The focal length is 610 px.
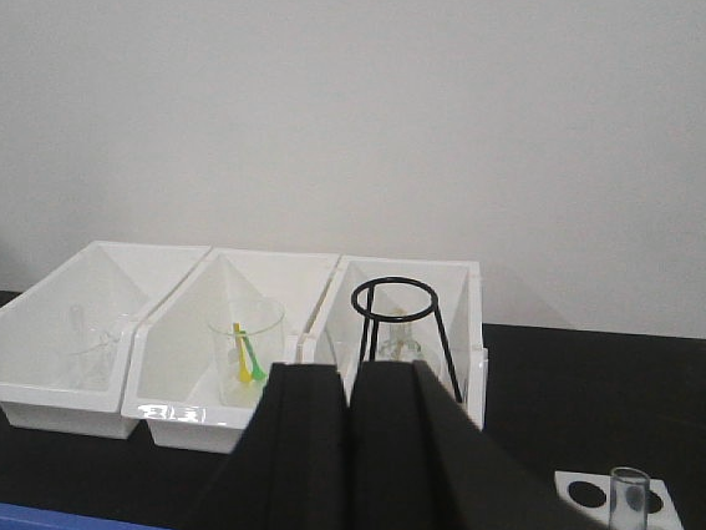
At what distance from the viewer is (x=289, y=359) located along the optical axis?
1.814ft

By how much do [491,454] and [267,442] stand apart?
3.2 cm

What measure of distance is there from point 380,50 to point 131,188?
0.367m

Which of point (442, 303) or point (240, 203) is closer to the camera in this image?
point (442, 303)

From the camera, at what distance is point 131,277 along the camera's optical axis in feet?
2.519

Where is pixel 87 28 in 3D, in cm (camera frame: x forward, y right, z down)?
(71.0, -30.7, -27.5)

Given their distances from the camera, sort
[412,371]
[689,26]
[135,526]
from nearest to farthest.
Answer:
[412,371] < [135,526] < [689,26]

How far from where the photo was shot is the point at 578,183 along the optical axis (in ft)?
2.224

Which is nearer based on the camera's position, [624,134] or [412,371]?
[412,371]

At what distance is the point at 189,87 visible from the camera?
2.353 feet

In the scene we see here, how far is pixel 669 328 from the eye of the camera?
2.393ft

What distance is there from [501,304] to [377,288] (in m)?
0.209

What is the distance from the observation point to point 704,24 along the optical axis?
590 mm

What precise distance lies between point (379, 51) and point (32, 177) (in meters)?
0.490

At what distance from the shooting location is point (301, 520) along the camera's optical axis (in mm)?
73

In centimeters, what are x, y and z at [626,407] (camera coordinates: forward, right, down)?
(62.2, 27.0, 14.0)

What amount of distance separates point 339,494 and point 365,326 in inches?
18.94

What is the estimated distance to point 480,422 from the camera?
19.95 inches

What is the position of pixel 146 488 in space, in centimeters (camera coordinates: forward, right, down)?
(54.7, -17.9, 19.4)

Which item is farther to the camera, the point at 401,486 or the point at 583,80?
the point at 583,80

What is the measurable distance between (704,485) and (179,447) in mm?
457

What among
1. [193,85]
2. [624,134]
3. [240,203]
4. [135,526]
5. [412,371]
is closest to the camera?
[412,371]

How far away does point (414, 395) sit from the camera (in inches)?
4.17
